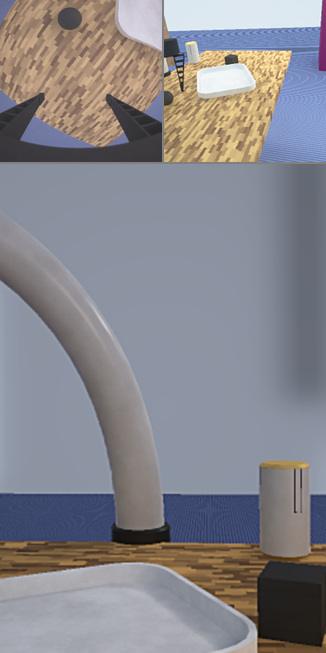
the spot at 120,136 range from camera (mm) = 1190
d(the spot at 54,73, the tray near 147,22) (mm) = 332
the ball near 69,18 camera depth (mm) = 170
